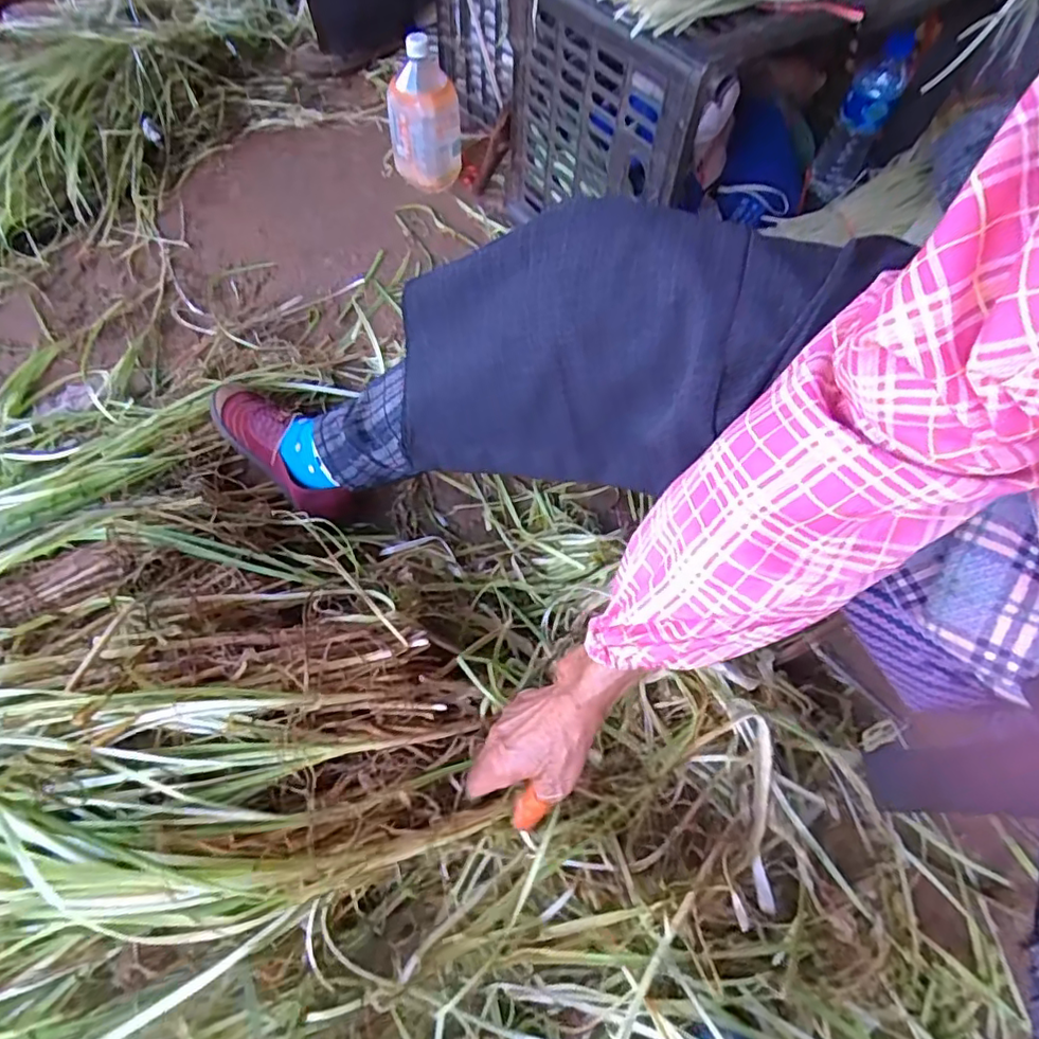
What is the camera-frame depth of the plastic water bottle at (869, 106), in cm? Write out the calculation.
Edges: (908, 28), (818, 202)
Real span across the view: about 26.8 cm
Apparent span = sqrt((908 - 818)^2 + (202 - 28)^2) = 196 px
Focal length: about 630 px
Distance from the camera = focal length * real span / apparent span = 630 * 26.8 / 196 = 86.1 cm
